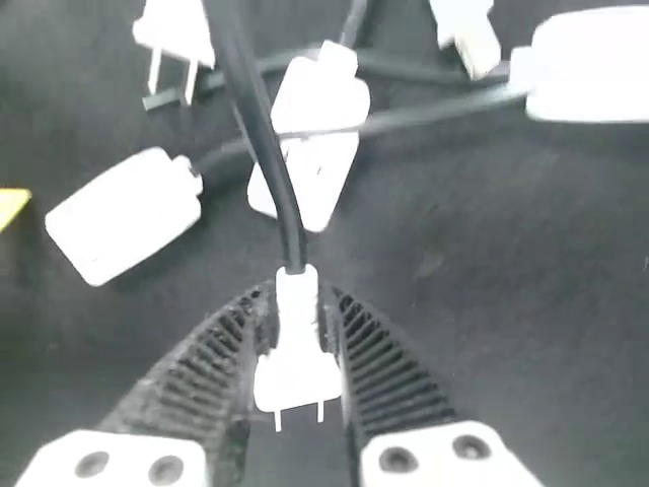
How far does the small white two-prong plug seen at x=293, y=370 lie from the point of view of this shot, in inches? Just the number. 4.8
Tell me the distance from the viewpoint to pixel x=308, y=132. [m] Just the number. 0.159
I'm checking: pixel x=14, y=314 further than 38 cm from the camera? No.
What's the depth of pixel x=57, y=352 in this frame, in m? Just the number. 0.199
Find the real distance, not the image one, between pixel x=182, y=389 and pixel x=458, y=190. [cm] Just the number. 12.3
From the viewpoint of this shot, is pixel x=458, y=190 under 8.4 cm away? No.
